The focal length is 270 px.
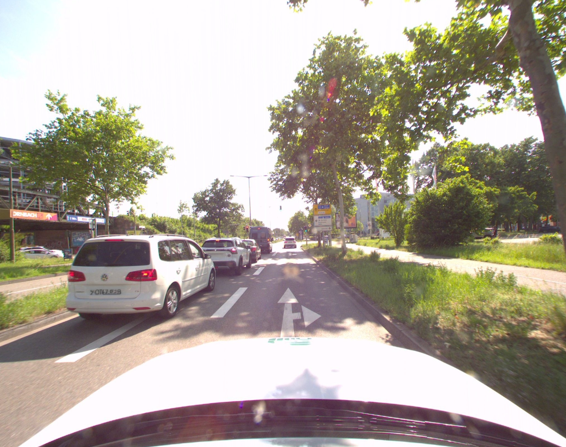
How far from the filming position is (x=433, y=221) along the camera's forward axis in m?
19.3

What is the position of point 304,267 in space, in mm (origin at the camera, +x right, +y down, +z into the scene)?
(1099, 2230, 13788)

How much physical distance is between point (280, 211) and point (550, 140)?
34789 millimetres

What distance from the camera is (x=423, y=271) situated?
7.87 m

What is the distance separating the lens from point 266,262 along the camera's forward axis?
17.0 m

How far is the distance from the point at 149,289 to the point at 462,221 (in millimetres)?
19810

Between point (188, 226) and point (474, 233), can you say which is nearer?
point (474, 233)

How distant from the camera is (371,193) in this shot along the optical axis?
20526 millimetres

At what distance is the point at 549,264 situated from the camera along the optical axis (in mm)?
10272

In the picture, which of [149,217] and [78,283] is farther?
[149,217]

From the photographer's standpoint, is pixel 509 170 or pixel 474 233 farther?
pixel 509 170

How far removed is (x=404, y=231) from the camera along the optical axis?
2853cm

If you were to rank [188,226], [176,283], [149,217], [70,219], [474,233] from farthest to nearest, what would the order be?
1. [188,226]
2. [149,217]
3. [70,219]
4. [474,233]
5. [176,283]

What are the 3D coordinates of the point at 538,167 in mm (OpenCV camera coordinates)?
(58278, -12615, 61225)

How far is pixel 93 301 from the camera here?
453 centimetres

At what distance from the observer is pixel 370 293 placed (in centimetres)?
586

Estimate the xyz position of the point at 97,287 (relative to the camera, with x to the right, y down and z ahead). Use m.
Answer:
(-3.16, 1.08, 4.60)

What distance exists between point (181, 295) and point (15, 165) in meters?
22.1

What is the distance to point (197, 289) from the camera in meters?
6.73

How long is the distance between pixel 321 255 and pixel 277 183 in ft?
50.7

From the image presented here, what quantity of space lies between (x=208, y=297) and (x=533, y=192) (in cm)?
8028

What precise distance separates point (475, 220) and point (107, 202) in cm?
2693

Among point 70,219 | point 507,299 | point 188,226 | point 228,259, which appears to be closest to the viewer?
point 507,299
